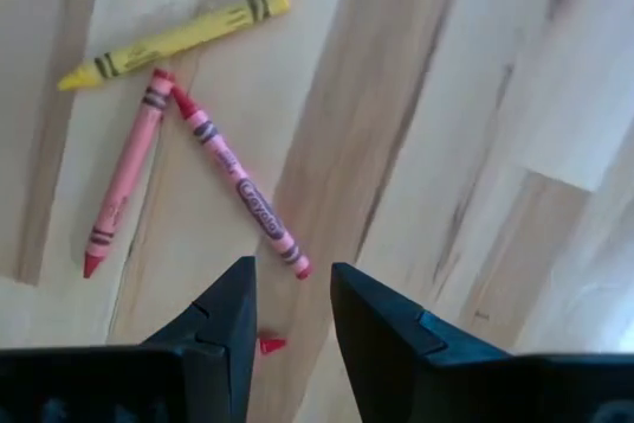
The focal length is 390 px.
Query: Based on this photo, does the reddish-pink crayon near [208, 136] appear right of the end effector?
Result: no
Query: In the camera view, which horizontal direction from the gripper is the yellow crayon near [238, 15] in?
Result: left
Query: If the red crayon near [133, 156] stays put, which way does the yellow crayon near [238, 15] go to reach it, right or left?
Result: left
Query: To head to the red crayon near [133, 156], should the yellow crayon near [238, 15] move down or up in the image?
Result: down
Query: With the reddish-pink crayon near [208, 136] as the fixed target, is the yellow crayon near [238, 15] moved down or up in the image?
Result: down
